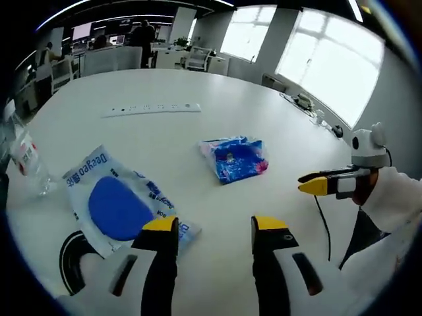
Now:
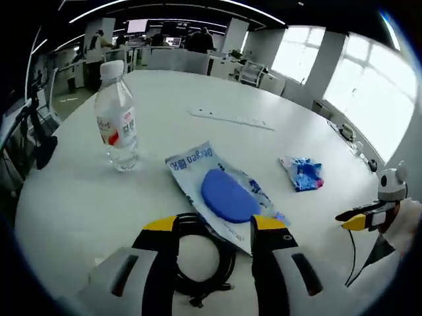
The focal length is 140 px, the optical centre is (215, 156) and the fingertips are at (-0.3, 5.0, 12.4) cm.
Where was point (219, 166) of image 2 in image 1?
[112, 173]
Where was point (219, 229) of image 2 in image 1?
[101, 250]
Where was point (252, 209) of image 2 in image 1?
[145, 221]
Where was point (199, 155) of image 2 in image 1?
[91, 164]
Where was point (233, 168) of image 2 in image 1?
[127, 172]
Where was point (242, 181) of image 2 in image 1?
[137, 186]
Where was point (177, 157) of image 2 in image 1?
[71, 172]
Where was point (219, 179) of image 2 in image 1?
[109, 188]
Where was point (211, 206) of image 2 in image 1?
[96, 223]
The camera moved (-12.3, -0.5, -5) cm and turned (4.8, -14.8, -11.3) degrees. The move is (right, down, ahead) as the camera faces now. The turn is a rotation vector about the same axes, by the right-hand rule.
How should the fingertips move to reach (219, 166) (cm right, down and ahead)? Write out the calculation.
Same point in image 1: (112, 173)
Lens distortion: too large to triangulate
Estimated depth ≈ 25.8 cm
Right of the camera = (x - centre x) × depth / focal length = (219 - 215) × 25.8 / 140 = 0.7 cm
Down from the camera = (y - centre y) × depth / focal length = (166 - 156) × 25.8 / 140 = 1.8 cm
Offset = (right, down, depth) - fingertips = (0.7, 1.8, 25.8) - (-0.3, 5.0, 12.4) = (1.0, -3.2, 13.4) cm
Between the fingers? no
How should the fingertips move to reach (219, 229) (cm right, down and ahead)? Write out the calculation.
Same point in image 1: (101, 250)
Lens distortion: too large to triangulate
Estimated depth ≈ 15.9 cm
Right of the camera ≈ 0.5 cm
Down from the camera ≈ 9.2 cm
Offset = (right, down, depth) - fingertips = (0.5, 9.2, 15.9) - (-0.3, 5.0, 12.4) = (0.8, 4.2, 3.5) cm
Between the fingers? no
